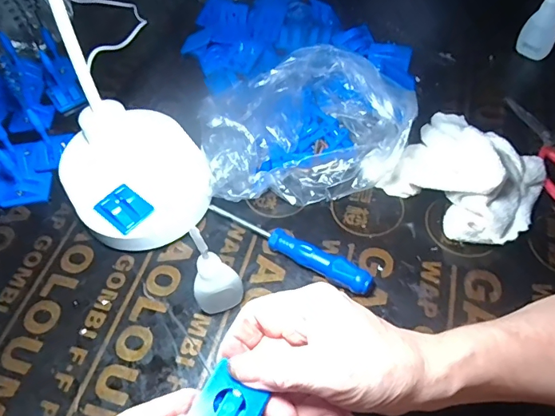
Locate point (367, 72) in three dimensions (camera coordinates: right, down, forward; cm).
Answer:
(8.7, -13.1, 43.8)

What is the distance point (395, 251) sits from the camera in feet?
1.229

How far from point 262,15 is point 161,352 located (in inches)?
16.95

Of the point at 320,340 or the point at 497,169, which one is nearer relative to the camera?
the point at 320,340

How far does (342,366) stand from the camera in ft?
0.790

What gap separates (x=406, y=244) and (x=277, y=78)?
0.206 meters

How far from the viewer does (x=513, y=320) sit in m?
0.283

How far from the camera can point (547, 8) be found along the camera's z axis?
45.9cm

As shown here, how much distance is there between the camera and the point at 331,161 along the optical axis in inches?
16.48

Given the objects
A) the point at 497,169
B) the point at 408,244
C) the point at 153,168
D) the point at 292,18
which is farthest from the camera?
the point at 292,18

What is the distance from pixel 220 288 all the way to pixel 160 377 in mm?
78

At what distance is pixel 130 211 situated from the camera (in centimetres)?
37.6

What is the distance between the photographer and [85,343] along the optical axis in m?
0.345

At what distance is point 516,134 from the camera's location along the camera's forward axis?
0.433 m

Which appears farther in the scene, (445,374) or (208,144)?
(208,144)

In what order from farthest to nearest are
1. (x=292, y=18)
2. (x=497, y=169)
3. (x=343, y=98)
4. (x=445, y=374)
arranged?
(x=292, y=18)
(x=343, y=98)
(x=497, y=169)
(x=445, y=374)

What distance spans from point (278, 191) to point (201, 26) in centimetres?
29.3

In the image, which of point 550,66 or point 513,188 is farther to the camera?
point 550,66

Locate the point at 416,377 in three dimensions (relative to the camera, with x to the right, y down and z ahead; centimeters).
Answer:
(7.6, 9.3, 24.5)

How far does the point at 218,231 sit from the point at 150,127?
5.17 inches

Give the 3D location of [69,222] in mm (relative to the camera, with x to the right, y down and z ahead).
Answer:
(-190, 13, 412)

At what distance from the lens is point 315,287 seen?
272mm

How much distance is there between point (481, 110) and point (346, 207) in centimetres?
18.4
